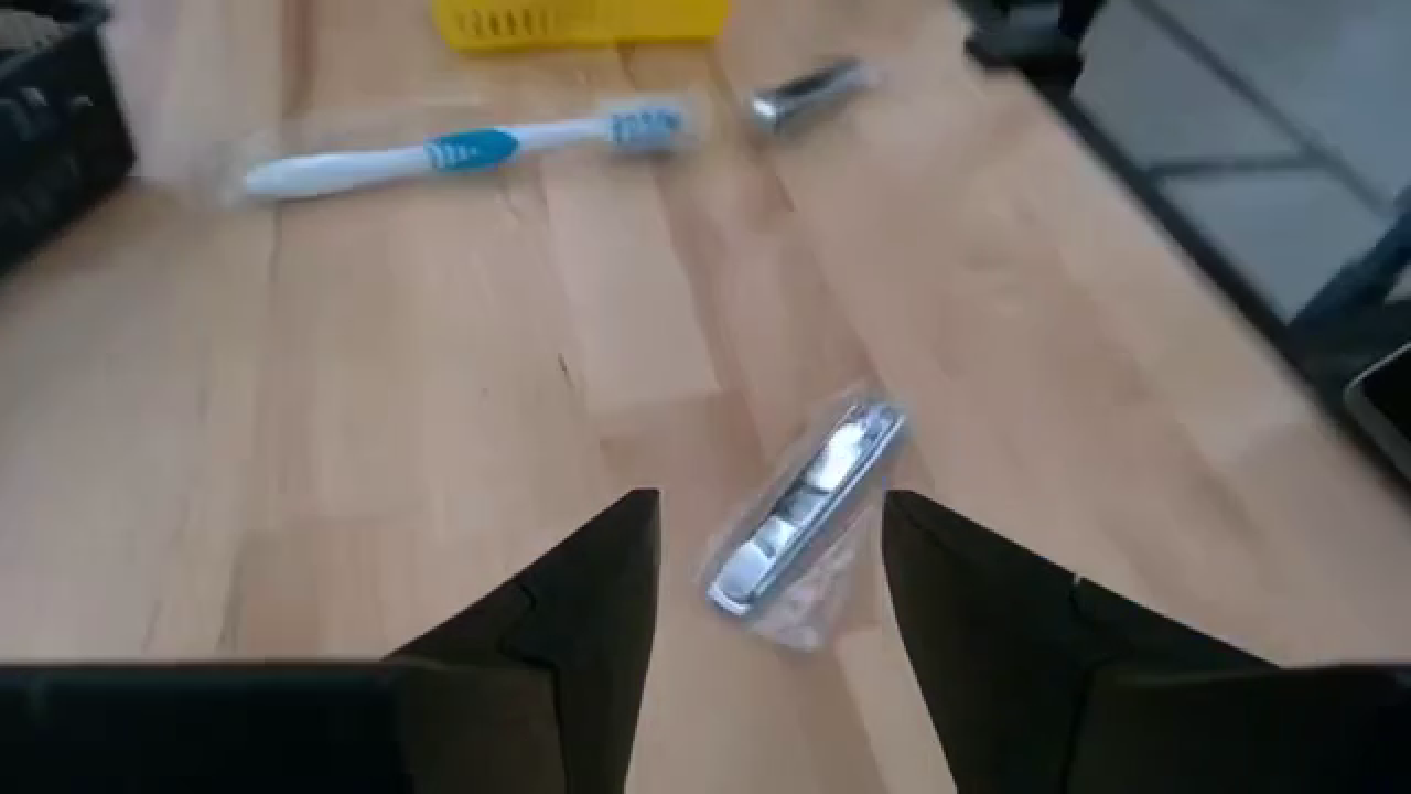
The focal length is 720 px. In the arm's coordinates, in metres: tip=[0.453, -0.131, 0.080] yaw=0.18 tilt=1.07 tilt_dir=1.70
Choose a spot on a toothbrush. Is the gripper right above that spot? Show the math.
Toothbrush: pixel (640, 129)
Spot straight below the gripper: (725, 698)
Gap right in the picture ≈ -0.033 m
Gap up in the picture ≈ 0.208 m
Picture right, in the arm's axes = (cos(yaw), sin(yaw)) = (cos(0.18), sin(0.18)) = (0.984, 0.179)
Picture up, in the arm's axes = (-sin(yaw), cos(yaw)) = (-0.179, 0.984)
Move = gap right × picture right + gap up × picture up = -0.033 × (0.984, 0.179) + 0.208 × (-0.179, 0.984) = (-0.070, 0.199) m
Target = tip + move = (0.453, -0.131) + (-0.070, 0.199) = (0.383, 0.068) m
Distance to move = √((-0.070)² + 0.199²) = 0.211 m
Lined up (within 0.02 m)? 0.211 ≥ 0.02, so no
